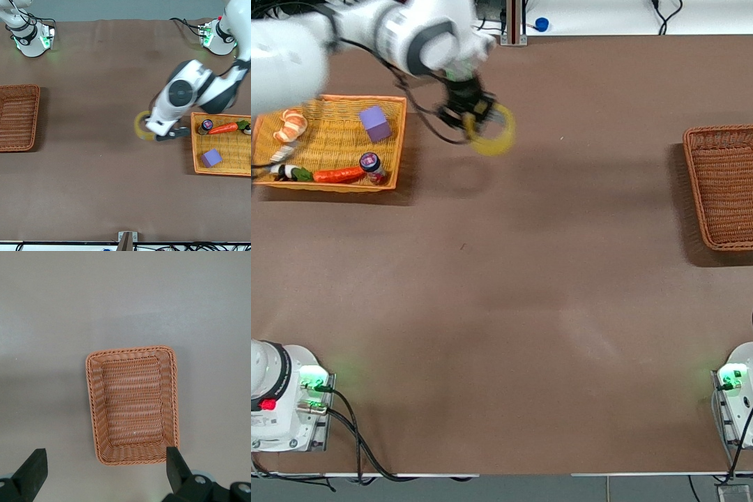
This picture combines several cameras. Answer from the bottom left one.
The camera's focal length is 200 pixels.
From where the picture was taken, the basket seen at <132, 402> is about 0.62 m away.
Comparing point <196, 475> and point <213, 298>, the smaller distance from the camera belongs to point <196, 475>.
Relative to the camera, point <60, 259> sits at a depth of 0.56 m.
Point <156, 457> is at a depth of 0.59 m.
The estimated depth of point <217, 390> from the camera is 0.61 m.
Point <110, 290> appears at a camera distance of 0.57 m.
